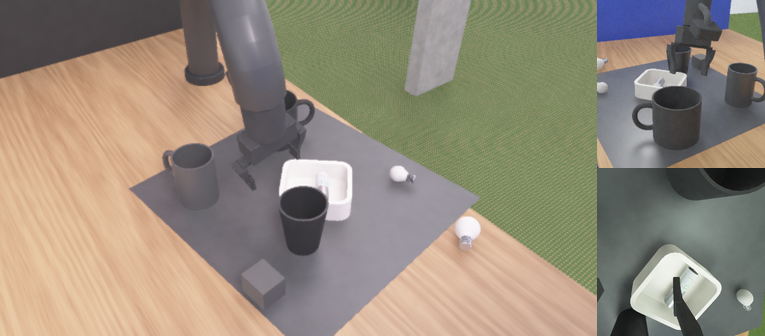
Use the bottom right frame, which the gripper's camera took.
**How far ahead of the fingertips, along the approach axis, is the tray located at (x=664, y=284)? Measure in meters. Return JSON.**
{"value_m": 0.049}

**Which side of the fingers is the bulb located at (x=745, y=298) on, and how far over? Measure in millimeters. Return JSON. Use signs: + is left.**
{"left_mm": -177}

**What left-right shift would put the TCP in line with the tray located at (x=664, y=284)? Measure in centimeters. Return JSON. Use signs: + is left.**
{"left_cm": -2.7}

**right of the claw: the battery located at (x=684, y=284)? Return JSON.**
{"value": true}

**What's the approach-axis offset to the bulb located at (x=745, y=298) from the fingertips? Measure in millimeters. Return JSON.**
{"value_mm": 53}

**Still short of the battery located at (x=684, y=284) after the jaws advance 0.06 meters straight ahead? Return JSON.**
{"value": false}

